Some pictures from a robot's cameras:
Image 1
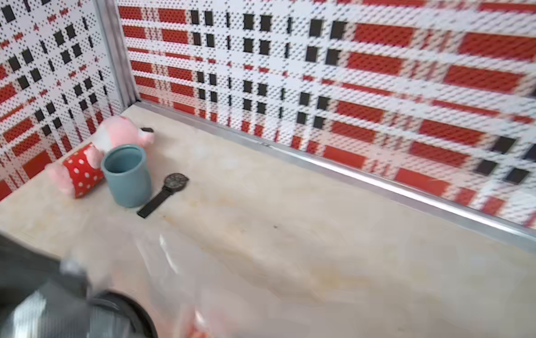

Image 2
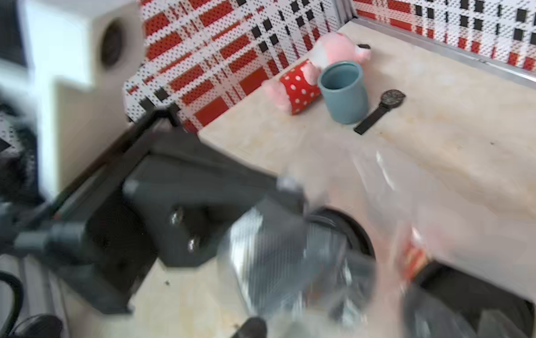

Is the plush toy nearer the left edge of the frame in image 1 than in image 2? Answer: yes
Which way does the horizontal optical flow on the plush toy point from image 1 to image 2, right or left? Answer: right
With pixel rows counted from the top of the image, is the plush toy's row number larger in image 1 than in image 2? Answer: yes
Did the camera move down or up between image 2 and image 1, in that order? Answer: up
